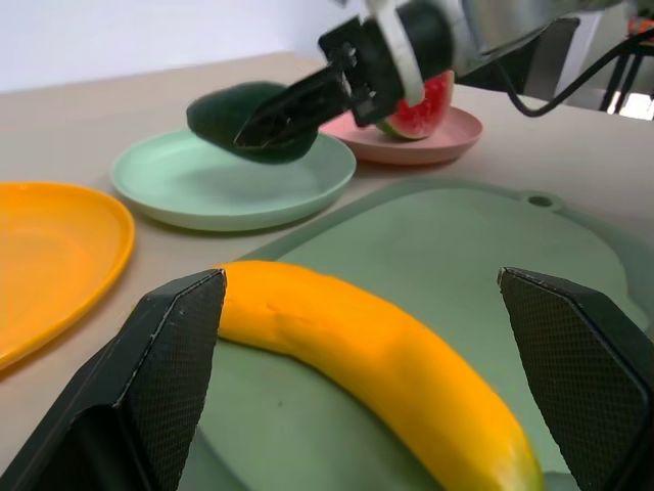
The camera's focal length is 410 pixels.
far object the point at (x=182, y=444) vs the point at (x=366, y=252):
the point at (x=366, y=252)
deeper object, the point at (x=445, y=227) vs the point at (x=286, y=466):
the point at (x=445, y=227)
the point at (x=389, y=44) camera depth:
229 mm
